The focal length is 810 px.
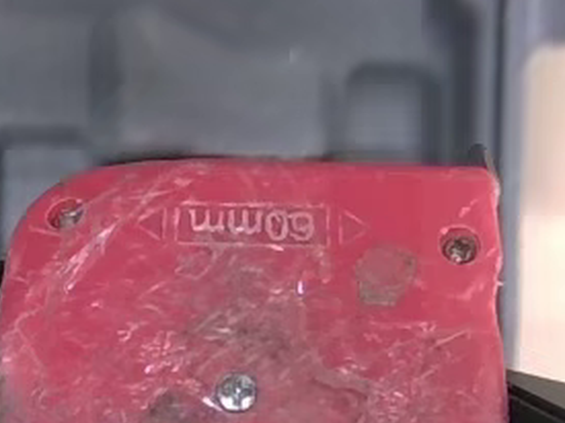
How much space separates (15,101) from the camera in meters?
0.114

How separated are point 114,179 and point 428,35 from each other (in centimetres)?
5.4

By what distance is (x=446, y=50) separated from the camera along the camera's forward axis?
123 millimetres

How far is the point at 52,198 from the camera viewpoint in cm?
9.4

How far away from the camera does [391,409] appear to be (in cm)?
8.4

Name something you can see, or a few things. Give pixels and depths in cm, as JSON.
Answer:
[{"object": "tape measure", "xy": [245, 399], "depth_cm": 8.3}]

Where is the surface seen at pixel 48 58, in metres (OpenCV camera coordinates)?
(-0.033, -0.022, 0.115)

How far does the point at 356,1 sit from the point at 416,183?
3.9 cm

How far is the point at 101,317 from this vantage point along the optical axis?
85mm

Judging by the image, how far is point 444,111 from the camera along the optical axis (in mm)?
123

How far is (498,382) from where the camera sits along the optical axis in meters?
0.088

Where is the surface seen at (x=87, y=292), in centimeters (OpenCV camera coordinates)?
(-2.1, 0.9, 8.6)

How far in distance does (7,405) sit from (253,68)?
60 mm

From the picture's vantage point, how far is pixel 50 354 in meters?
0.083

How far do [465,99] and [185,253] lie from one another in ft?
0.172
